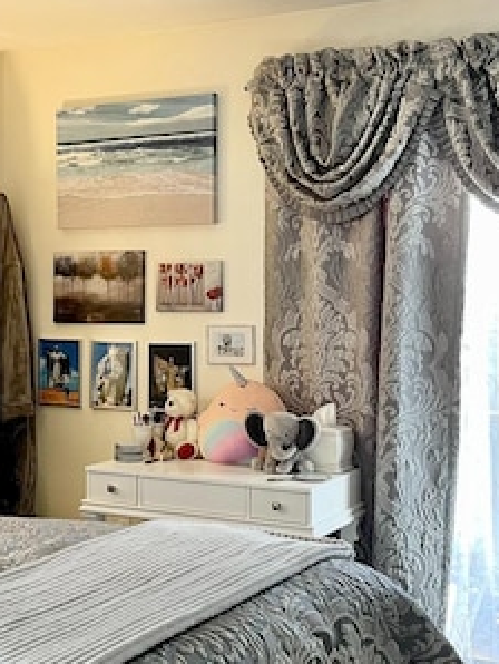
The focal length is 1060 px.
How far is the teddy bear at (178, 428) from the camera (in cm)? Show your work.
Edges: (182, 388), (179, 459)
True size ≈ 28.4 cm
Size in the image = √((182 − 179)² + (459 − 388)²) = 71 px
Depth = focal length × true size ÷ size in the image = 1060 × 28.4 ÷ 71 = 424.0 cm
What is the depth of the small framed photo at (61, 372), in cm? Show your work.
Edges: (58, 339), (58, 407)
True size ≈ 29.6 cm
Size in the image = 407 − 339 = 68 px
Depth = focal length × true size ÷ size in the image = 1060 × 29.6 ÷ 68 = 461.4 cm
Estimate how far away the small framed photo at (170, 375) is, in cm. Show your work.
Edges: (159, 343), (159, 407)
True size ≈ 26.5 cm
Size in the image = 407 − 343 = 64 px
Depth = focal length × true size ÷ size in the image = 1060 × 26.5 ÷ 64 = 438.9 cm
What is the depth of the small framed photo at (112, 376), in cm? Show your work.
Edges: (112, 341), (112, 410)
True size ≈ 29.2 cm
Size in the image = 410 − 341 = 69 px
Depth = focal length × true size ÷ size in the image = 1060 × 29.2 ÷ 69 = 448.6 cm
